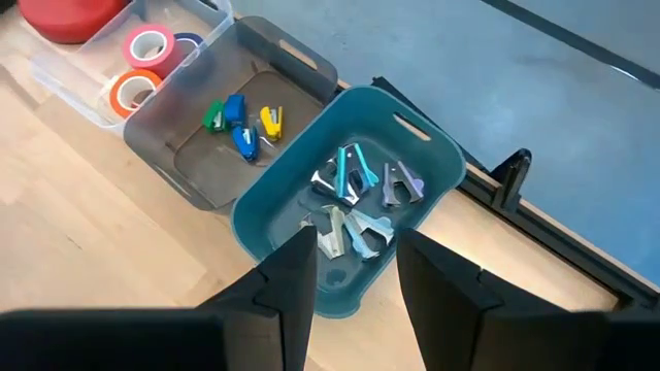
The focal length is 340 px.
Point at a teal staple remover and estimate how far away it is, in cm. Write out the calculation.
Pixel: (356, 175)
Edge pixels: (337, 151), (361, 193)
Apparent size = √((361 − 337)² + (193 − 151)²) = 48 px
True size ≈ 5.4 cm
Depth = focal length × true size ÷ apparent size = 340 × 5.4 ÷ 48 = 38.3 cm
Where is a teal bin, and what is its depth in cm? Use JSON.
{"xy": [365, 119], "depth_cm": 37.3}
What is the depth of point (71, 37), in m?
0.448
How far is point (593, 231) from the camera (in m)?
1.203
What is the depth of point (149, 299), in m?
0.357
